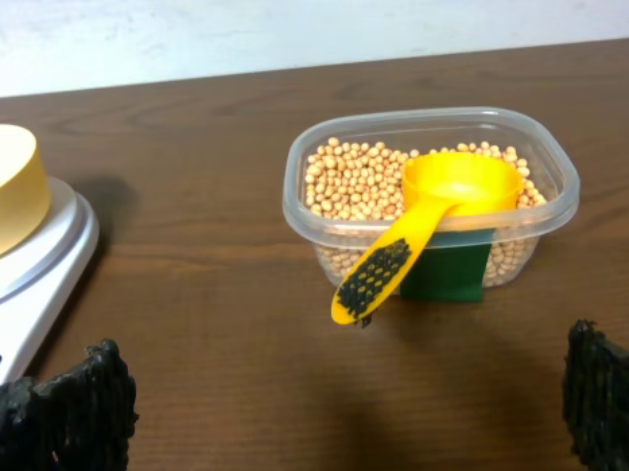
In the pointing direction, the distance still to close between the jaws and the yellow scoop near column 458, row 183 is 17.8 centimeters.
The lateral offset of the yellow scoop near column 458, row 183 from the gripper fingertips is 7.2 centimeters to the right.
